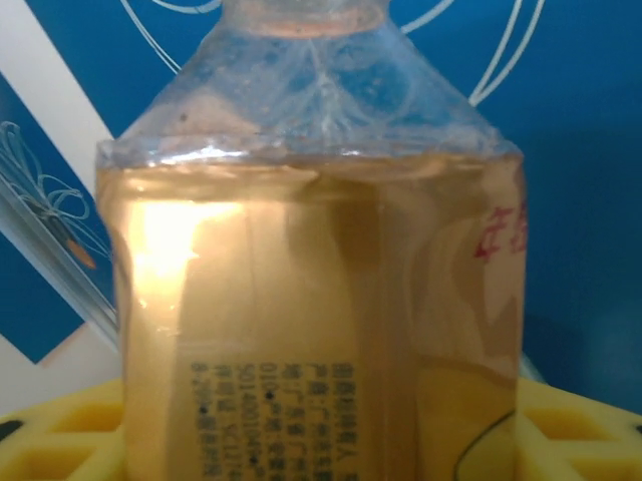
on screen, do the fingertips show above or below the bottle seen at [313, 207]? below
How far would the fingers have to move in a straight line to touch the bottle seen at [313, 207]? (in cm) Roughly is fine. 6cm
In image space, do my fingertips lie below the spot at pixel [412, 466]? no
